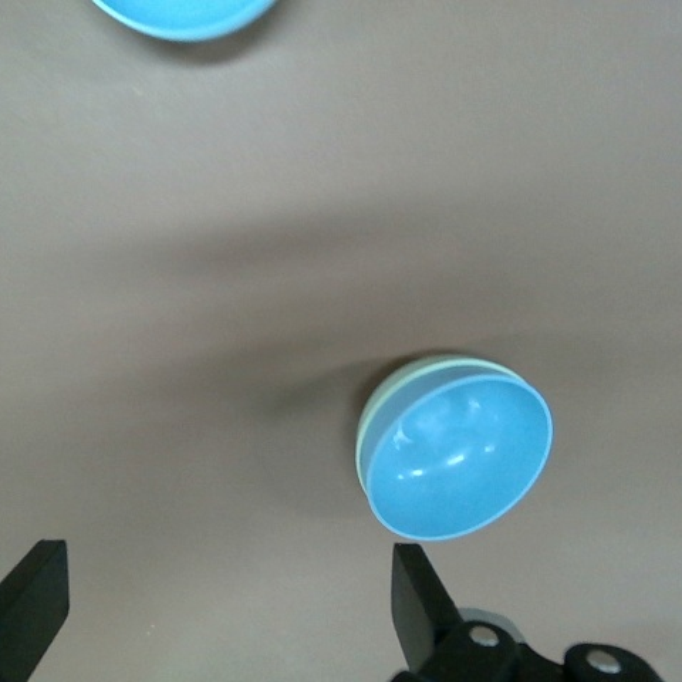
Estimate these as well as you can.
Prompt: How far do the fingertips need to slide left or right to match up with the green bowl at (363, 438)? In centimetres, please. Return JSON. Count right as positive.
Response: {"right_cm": 7.7}

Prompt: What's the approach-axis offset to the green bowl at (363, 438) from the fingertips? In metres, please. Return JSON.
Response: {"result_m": 0.219}

